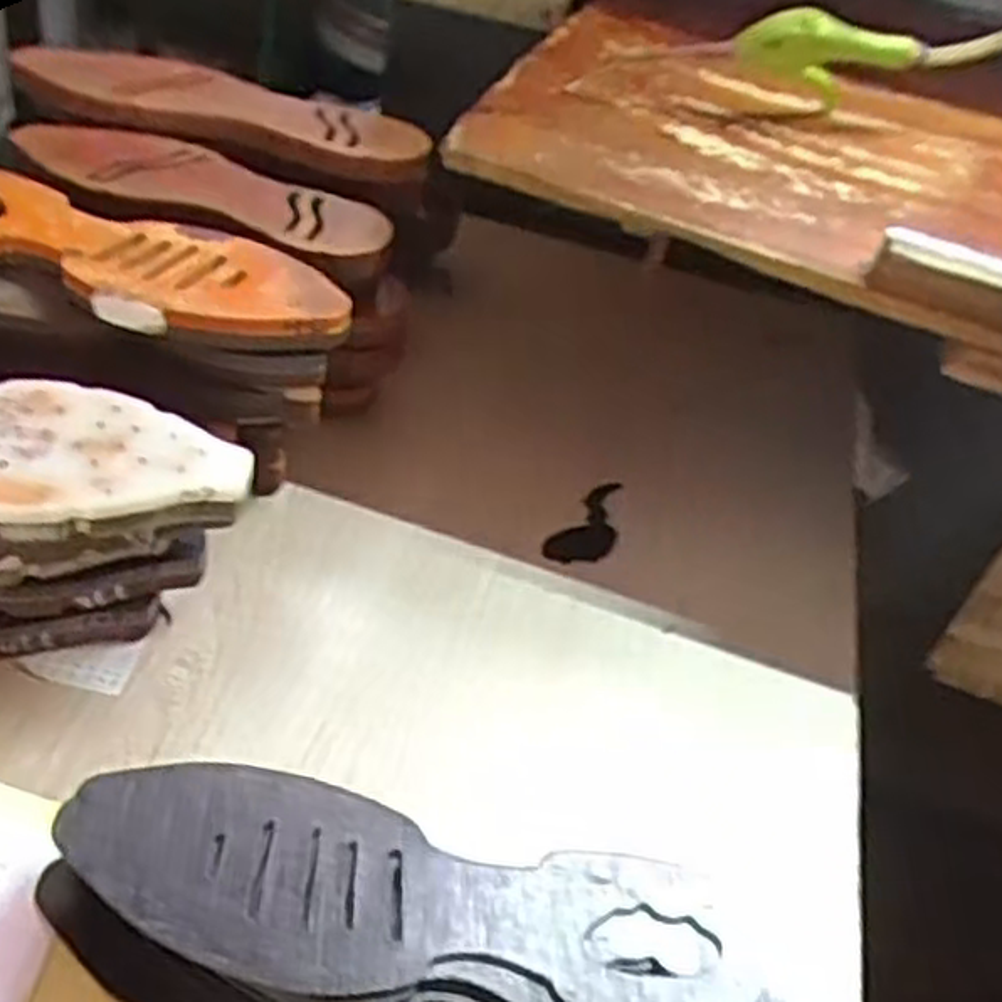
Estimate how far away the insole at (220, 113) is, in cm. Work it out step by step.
Opposite edges: (10, 65), (431, 157)
Real size ≈ 33.2 cm
Size in the image = √((431 - 10)² + (157 - 65)²) = 431 px
Focal length ≈ 1090 px
Depth = focal length × real size / size in the image = 1090 × 33.2 / 431 = 84.0 cm
